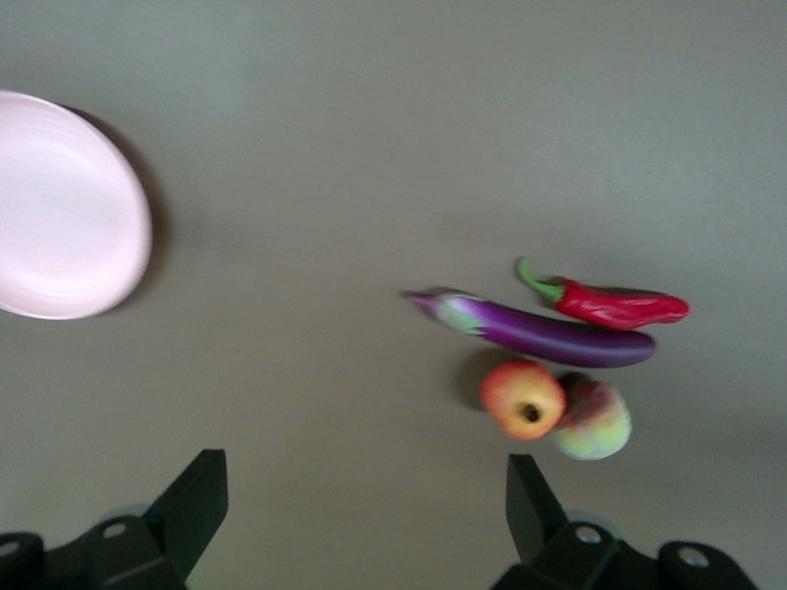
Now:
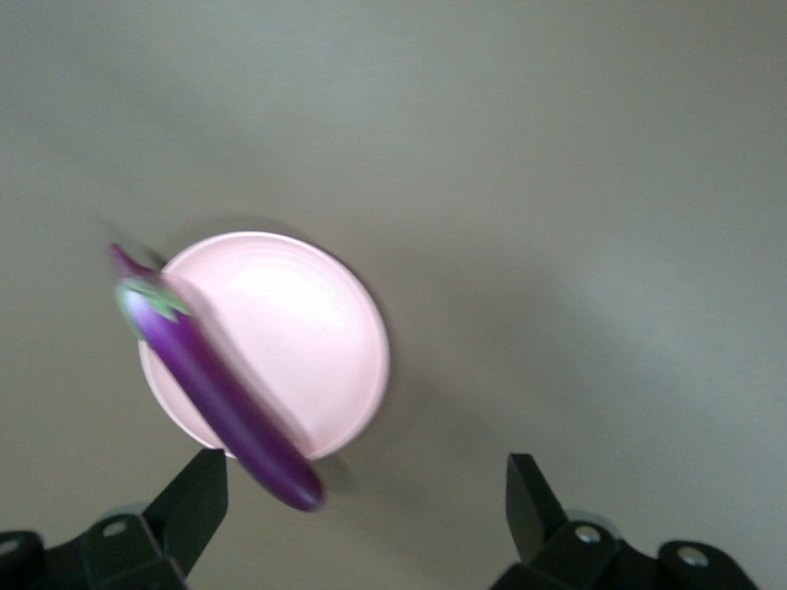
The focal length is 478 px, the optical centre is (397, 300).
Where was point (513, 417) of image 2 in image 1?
[283, 190]
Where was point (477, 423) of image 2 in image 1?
[256, 209]
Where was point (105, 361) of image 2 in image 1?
out of view
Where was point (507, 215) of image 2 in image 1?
out of view
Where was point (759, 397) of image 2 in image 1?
[488, 79]
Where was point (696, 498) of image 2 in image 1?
[484, 202]
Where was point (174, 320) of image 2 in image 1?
out of view
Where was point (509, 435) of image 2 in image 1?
[289, 209]
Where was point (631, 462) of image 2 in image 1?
[408, 191]
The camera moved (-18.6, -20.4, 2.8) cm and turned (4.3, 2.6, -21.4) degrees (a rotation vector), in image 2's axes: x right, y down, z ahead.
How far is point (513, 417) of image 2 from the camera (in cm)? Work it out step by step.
Same point in image 1: (283, 190)
Lens distortion: small
Corrected for the turn = (283, 190) rotated by (-4.3, -2.6, 21.4) degrees = (304, 188)
Shift in y = 188 - 417 = -229 px
Pixels from centre = 188 - 300 = -112 px
Depth = (focal length · move down - pixels from centre · move ahead) / shift = (478 · (-20.4) - (-112) · 2.8) / (-229) = (-9751.2 - (-313.6)) / (-229) = -9437.6 / (-229) = 41.2 cm
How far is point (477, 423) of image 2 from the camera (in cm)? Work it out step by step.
Same point in image 1: (256, 209)
Lens distortion: small
Corrected for the turn = (256, 209) rotated by (-4.3, -2.6, 21.4) degrees = (271, 195)
Shift in y = 195 - 423 = -228 px
Pixels from centre = 195 - 300 = -105 px
Depth = (focal length · move down - pixels from centre · move ahead) / shift = (478 · (-20.4) - (-105) · 2.8) / (-228) = (-9751.2 - (-294)) / (-228) = -9457.2 / (-228) = 41.5 cm
